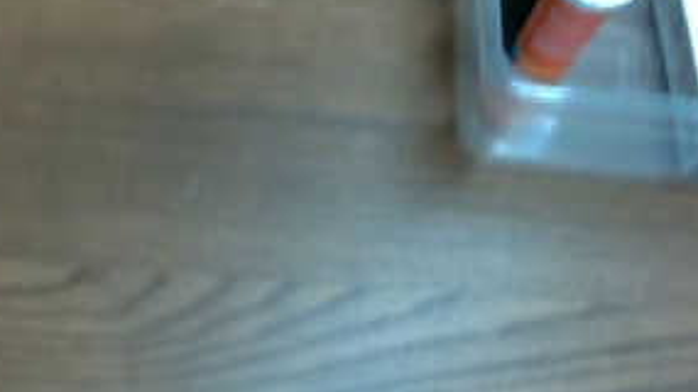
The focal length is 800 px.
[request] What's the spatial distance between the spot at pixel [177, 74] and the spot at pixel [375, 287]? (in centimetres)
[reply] 15.1
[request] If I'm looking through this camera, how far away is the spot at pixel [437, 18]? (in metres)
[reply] 0.442
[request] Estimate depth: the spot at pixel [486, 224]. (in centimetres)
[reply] 40.7
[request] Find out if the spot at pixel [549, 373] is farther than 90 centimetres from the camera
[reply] no
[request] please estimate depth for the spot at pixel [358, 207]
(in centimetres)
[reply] 40.2
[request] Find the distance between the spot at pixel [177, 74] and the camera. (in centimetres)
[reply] 41.4
